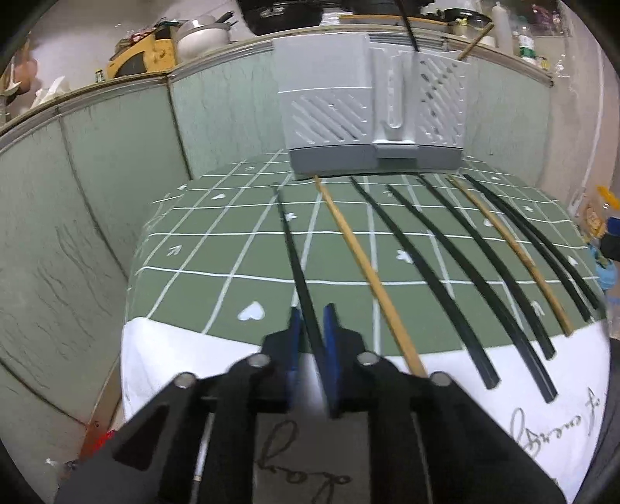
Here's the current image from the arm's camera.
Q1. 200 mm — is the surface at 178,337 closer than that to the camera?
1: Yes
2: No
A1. 1

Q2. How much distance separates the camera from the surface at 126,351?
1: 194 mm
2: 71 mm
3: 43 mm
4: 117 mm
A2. 4

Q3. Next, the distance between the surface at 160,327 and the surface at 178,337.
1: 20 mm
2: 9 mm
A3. 1

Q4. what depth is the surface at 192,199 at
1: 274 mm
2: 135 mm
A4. 1

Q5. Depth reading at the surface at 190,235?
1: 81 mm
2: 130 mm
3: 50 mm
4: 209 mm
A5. 4

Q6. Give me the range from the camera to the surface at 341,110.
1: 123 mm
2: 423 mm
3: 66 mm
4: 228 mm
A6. 4

